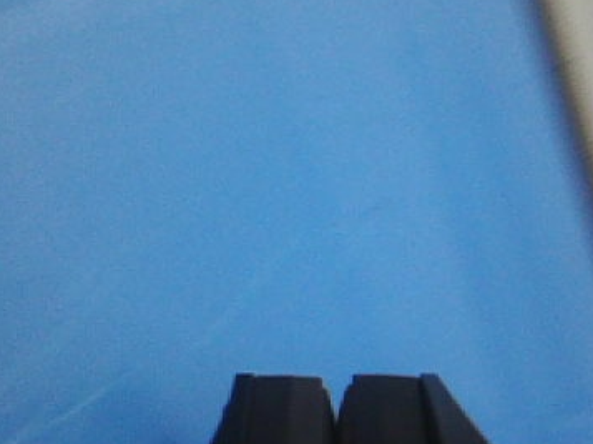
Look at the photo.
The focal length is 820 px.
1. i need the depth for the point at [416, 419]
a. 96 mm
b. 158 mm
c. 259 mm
a. 96 mm
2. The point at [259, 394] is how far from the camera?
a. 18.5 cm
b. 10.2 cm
b. 10.2 cm
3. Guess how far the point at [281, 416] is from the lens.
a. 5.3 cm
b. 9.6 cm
b. 9.6 cm
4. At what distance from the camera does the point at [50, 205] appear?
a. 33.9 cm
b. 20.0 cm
b. 20.0 cm
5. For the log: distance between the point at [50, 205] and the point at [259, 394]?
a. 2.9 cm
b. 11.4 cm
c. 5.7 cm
b. 11.4 cm
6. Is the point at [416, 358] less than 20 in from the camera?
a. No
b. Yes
b. Yes
